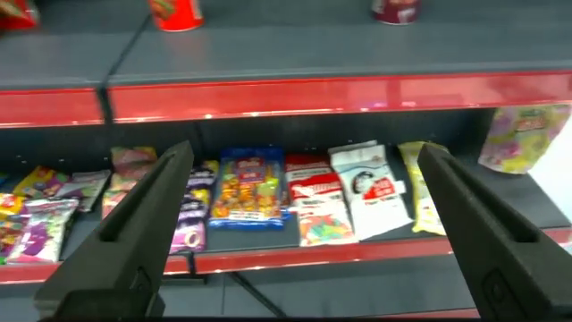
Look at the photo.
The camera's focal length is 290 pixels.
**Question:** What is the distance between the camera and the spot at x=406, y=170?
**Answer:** 774 mm

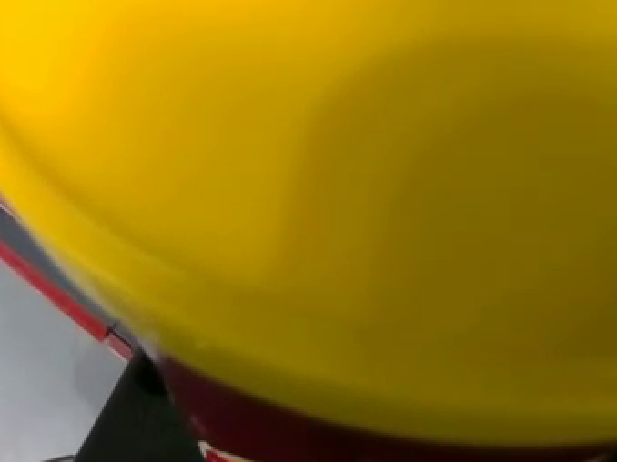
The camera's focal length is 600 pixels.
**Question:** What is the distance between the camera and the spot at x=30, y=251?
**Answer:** 1281 mm

